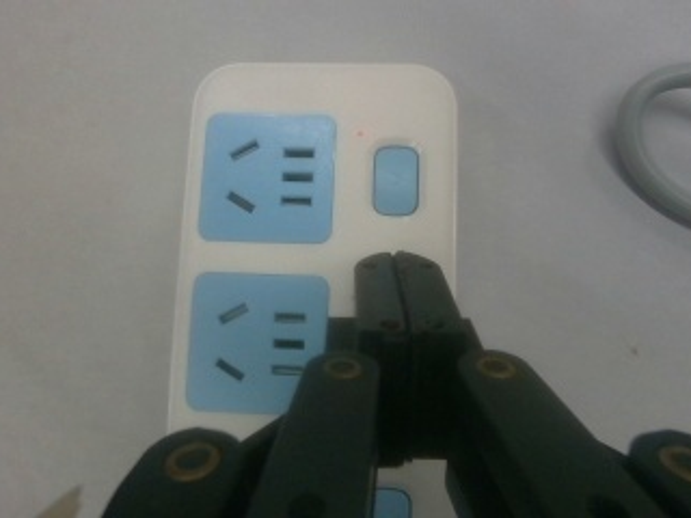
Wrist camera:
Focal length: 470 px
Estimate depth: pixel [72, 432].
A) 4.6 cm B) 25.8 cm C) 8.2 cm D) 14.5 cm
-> D) 14.5 cm
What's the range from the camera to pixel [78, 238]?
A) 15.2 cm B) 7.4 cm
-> A) 15.2 cm
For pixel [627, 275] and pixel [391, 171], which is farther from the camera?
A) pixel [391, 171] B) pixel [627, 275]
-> B) pixel [627, 275]
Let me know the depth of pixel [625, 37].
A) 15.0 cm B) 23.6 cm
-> A) 15.0 cm
